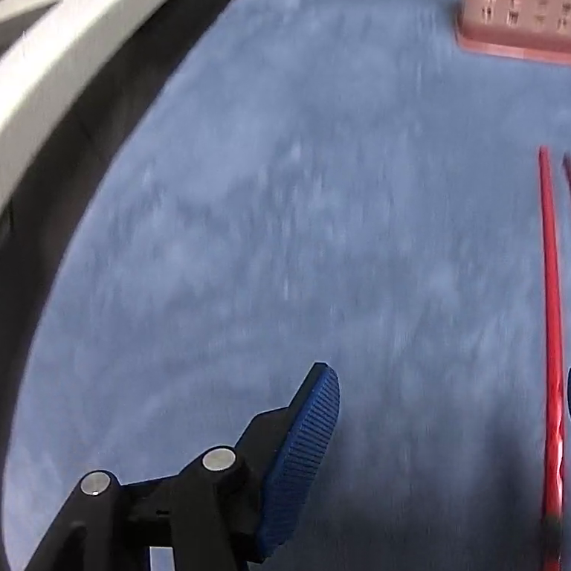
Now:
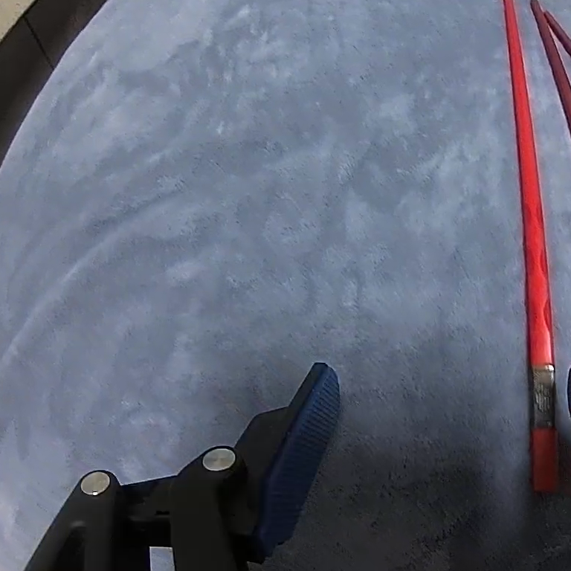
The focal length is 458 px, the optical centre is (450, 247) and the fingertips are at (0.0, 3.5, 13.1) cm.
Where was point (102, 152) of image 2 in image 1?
[168, 289]
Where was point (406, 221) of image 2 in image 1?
[451, 390]
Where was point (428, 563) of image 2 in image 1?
out of view
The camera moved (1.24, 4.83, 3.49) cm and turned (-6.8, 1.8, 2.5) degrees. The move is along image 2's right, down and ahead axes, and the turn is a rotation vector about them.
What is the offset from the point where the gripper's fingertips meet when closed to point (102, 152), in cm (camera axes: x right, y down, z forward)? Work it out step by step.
In image 1: (168, 289)
Lens distortion: too large to triangulate
Depth ≈ 16.6 cm
Right of the camera ≈ -16.4 cm
Down from the camera ≈ -4.5 cm
Offset = (right, down, depth) - fingertips = (-16.4, -4.5, 16.6) - (0.0, 3.5, 13.1) = (-16.4, -8.0, 3.5) cm
Would closing now pinch that exact spot? no
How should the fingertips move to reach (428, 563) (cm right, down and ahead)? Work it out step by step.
In image 1: out of view, so can't triangulate
Depth ≈ 11.2 cm
Right of the camera ≈ -0.6 cm
Down from the camera ≈ 9.4 cm
Offset = (right, down, depth) - fingertips = (-0.6, 9.4, 11.2) - (0.0, 3.5, 13.1) = (-0.6, 5.9, -1.9) cm
Would closing now pinch that exact spot? no
